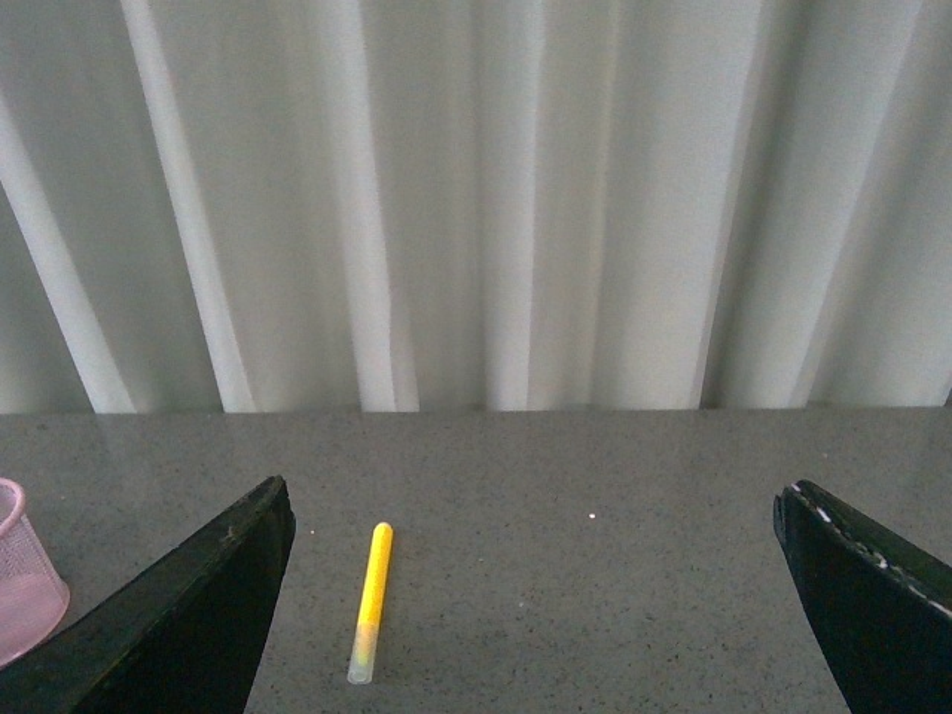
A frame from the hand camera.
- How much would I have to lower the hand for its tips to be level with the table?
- Approximately 29.1cm.
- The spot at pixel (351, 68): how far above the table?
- Approximately 34.3cm.
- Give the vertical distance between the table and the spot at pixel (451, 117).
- Approximately 29.9cm.
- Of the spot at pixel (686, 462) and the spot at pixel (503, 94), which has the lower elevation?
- The spot at pixel (686, 462).
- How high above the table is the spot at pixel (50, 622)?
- Approximately 0.0cm.
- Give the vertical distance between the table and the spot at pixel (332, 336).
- Approximately 7.1cm.
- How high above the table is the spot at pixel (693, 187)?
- Approximately 24.2cm.
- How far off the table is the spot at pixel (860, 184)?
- Approximately 24.7cm.
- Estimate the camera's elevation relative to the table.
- Approximately 35.9cm.
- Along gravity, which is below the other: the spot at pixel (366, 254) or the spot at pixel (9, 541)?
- The spot at pixel (9, 541).
